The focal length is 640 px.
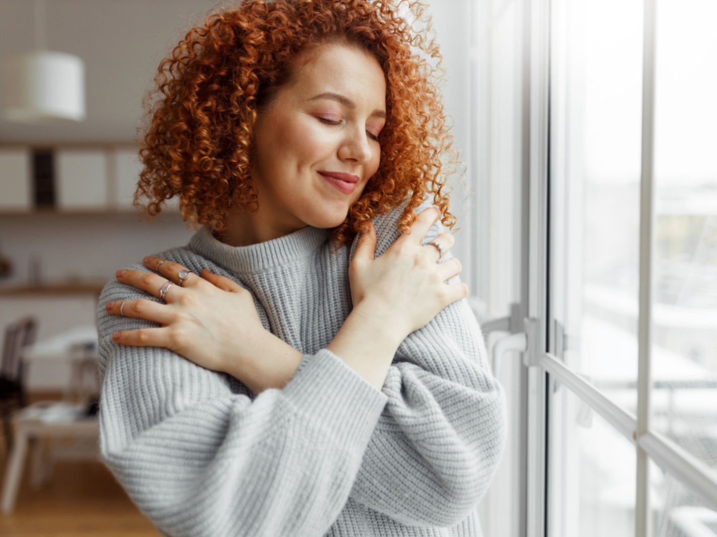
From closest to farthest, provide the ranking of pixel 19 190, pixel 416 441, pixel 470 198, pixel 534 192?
pixel 416 441 → pixel 534 192 → pixel 470 198 → pixel 19 190

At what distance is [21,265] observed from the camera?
638cm

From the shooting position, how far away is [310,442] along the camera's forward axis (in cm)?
79

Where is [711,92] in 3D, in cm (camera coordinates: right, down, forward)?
(35, -17, 63)

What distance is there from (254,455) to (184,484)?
92 millimetres

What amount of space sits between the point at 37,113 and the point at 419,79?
12.6 feet

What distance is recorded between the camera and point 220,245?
1059 millimetres

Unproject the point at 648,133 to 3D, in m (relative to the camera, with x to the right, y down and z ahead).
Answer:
(0.33, -0.15, 0.72)

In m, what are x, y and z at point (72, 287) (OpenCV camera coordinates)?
(-2.68, 0.18, 5.97)

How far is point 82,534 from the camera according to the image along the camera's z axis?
314 cm

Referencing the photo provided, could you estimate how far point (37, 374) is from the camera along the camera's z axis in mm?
5835

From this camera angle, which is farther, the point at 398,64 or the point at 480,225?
the point at 480,225

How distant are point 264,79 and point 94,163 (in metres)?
5.46

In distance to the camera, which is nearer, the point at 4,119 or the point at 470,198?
the point at 470,198

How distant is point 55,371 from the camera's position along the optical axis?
583 cm

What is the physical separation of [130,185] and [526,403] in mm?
5305

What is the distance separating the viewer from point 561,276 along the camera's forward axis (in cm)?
118

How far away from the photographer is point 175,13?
625 centimetres

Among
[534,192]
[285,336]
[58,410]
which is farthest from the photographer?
[58,410]

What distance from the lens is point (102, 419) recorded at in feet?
2.82

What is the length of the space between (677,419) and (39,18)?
23.0 ft

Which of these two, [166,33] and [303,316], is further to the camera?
[166,33]

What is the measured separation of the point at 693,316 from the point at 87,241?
21.3 ft
